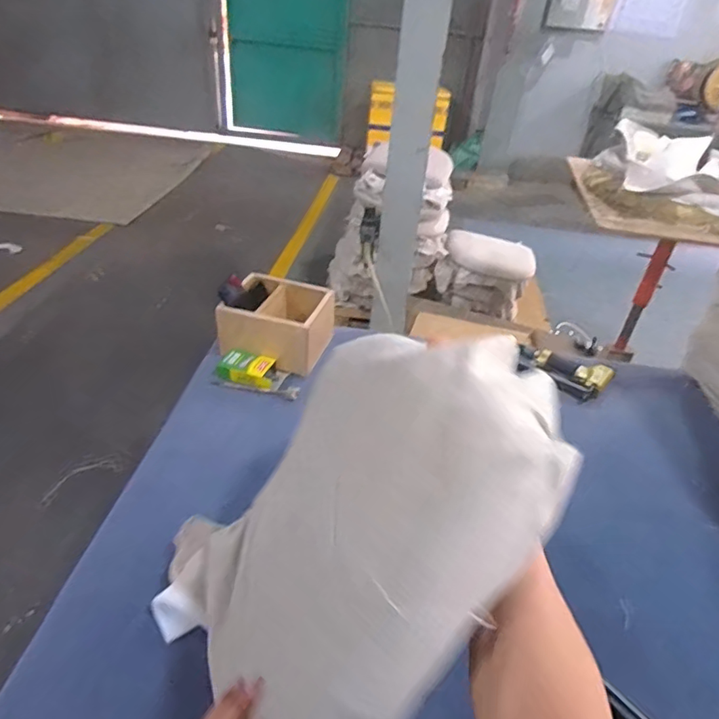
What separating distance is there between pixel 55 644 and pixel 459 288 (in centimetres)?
223.6

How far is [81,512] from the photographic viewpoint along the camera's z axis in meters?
1.752

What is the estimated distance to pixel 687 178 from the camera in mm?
1410

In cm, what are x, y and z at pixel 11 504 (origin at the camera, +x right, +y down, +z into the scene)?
(-117.7, 49.2, 176.3)

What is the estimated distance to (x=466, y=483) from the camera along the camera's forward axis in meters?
0.361

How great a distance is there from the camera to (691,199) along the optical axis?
142.3 centimetres

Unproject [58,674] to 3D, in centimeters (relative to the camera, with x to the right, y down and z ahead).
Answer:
(-38.8, 40.6, 67.2)

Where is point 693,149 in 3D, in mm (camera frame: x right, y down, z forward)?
(950, -597, 1485)

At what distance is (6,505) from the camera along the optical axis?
1.763 meters

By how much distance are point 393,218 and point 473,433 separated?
4.847 ft

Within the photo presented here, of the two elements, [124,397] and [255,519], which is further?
[124,397]

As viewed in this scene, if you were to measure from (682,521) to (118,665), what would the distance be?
92.3 centimetres

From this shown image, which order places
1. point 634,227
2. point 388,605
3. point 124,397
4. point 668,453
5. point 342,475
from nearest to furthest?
1. point 388,605
2. point 342,475
3. point 668,453
4. point 634,227
5. point 124,397

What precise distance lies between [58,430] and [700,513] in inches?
82.99

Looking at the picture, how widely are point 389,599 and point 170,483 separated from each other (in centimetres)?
65.8

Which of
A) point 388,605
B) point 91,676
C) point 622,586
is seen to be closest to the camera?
point 388,605

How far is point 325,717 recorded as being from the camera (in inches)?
14.77

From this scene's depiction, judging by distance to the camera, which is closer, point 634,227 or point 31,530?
point 634,227

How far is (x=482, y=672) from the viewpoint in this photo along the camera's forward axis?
15.75 inches

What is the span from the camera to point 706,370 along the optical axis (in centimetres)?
122.1

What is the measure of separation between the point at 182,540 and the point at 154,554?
6.5 cm

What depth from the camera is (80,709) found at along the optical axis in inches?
25.37

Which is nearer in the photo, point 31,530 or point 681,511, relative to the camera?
point 681,511
